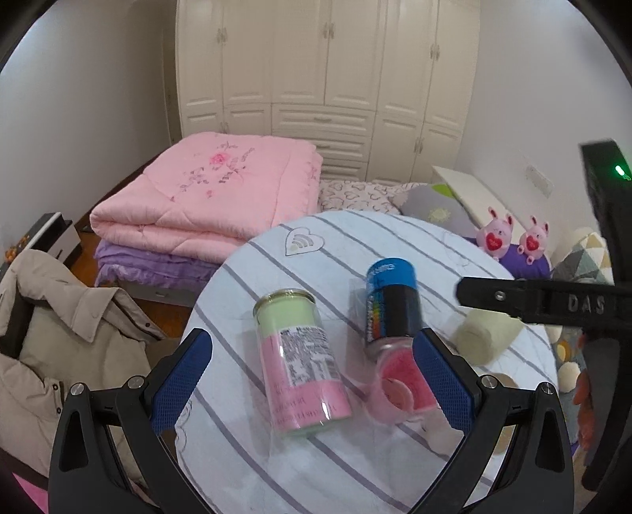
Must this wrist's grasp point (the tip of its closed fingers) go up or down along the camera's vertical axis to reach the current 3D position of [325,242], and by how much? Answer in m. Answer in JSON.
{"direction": "up", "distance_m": 0.063}

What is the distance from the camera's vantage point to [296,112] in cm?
158.7

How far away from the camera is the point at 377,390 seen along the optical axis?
0.17 metres

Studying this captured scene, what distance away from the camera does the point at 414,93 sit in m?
1.40

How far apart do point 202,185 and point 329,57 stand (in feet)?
4.41

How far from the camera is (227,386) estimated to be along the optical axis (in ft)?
0.69

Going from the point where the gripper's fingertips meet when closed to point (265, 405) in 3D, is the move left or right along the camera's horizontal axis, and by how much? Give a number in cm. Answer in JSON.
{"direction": "left", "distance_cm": 4.3}

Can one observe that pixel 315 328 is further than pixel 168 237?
No

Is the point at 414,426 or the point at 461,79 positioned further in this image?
the point at 461,79

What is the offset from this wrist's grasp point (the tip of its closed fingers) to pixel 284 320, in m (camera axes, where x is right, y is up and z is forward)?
(-0.023, -0.017, 0.077)

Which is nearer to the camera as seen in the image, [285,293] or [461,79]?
[285,293]

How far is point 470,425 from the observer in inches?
2.03

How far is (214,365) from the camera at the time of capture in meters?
0.23

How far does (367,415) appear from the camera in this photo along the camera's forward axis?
19.8 cm

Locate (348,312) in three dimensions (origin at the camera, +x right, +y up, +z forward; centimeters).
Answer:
(4.7, -6.3, 29.1)

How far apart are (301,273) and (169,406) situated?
0.27 meters

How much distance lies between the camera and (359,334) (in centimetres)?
27.0

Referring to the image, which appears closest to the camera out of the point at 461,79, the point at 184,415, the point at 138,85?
the point at 184,415

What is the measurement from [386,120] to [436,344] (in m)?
1.93

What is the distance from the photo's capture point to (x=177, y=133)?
8.910ft

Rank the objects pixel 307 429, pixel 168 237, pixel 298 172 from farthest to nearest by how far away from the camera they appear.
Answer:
pixel 298 172, pixel 168 237, pixel 307 429

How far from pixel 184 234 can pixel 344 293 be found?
66.2 centimetres

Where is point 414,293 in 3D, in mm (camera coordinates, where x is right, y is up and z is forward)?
(112, -36, 245)

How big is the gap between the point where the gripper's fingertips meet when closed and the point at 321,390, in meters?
0.07

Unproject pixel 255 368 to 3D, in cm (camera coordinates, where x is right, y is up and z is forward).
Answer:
(-5.7, -11.2, 23.0)

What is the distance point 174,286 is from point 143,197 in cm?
37.6

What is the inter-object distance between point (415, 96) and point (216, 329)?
197.3 centimetres
